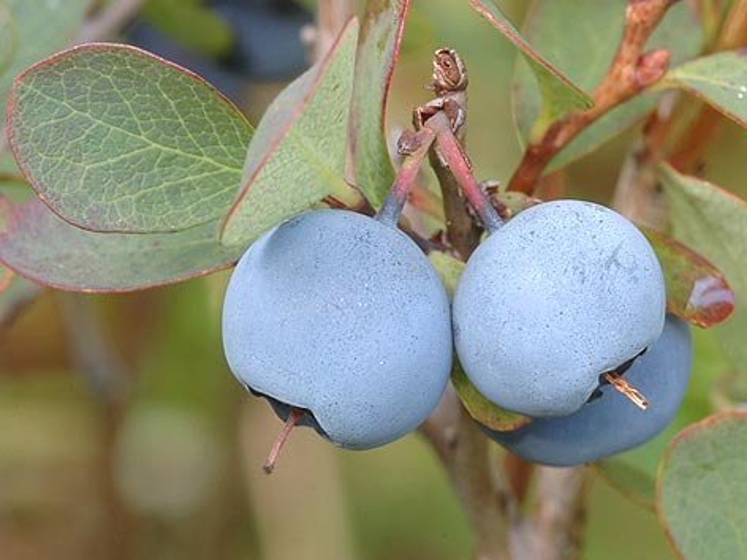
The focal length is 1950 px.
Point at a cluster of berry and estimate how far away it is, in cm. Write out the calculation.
Position in the image: (499, 325)
Edges: (223, 315), (689, 344)
Size in pixels = √((689 − 223)² + (344 − 315)²) = 467 px
Physical size ≈ 1.8 cm
Distance from the camera = focal length × physical size ÷ size in pixels = 1950 × 1.8 ÷ 467 = 7.5 cm
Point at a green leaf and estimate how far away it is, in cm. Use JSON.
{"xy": [127, 140], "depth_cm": 8.1}
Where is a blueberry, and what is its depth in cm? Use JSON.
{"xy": [339, 328], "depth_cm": 7.6}
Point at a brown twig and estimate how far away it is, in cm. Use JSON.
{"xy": [450, 187], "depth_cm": 8.2}
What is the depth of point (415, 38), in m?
0.129
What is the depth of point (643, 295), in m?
0.078
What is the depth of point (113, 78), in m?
0.081
